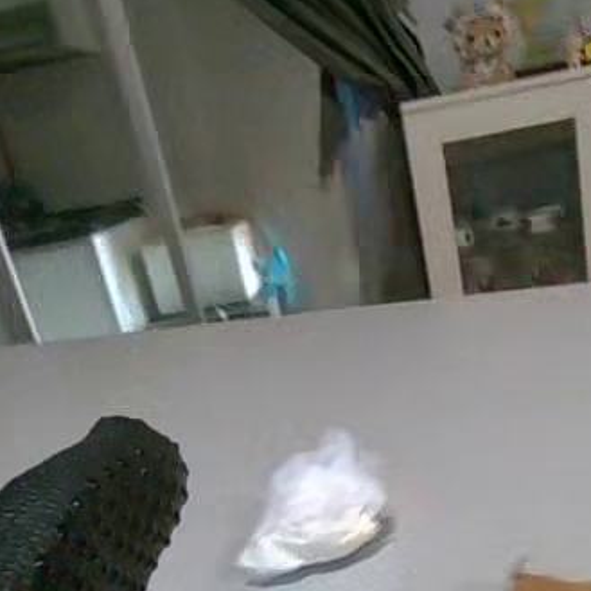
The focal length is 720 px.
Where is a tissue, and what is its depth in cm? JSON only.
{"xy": [315, 509], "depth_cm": 29.1}
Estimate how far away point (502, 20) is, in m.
1.264
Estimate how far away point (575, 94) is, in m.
1.112
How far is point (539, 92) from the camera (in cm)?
111.6
